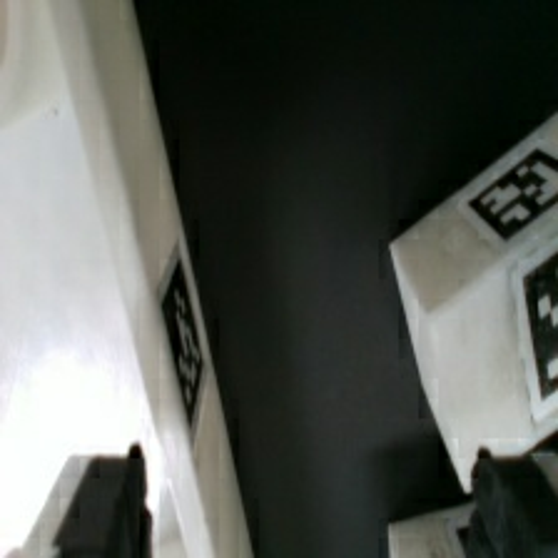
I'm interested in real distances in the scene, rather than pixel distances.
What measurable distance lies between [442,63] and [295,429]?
75 mm

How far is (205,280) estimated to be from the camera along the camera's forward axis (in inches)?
4.63

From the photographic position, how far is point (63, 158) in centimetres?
10.7

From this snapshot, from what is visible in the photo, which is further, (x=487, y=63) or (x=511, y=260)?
(x=487, y=63)

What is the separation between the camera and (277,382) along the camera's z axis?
125mm

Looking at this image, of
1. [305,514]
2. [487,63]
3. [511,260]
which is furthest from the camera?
[305,514]

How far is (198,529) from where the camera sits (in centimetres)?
9.6

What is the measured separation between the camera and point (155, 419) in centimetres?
8.9

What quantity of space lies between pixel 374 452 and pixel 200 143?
79 mm

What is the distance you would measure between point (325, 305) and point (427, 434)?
4.4 cm

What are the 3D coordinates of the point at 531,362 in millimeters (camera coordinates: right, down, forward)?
(58, 12, 92)

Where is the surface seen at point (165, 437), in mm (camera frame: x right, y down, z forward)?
(-27, 21, 90)

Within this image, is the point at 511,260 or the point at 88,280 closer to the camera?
the point at 511,260

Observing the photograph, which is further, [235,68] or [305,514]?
[305,514]

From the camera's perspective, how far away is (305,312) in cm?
12.1

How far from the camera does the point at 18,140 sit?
10.6 centimetres

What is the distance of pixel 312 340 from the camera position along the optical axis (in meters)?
0.122

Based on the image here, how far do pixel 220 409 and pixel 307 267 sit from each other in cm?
3.8

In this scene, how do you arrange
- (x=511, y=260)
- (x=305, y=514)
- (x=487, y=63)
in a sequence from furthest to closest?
(x=305, y=514) > (x=487, y=63) > (x=511, y=260)

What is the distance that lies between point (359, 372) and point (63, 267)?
90 mm

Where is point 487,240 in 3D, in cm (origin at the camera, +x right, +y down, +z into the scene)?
(4.9, -0.5, 9.5)

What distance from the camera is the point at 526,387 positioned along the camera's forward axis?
0.093 metres
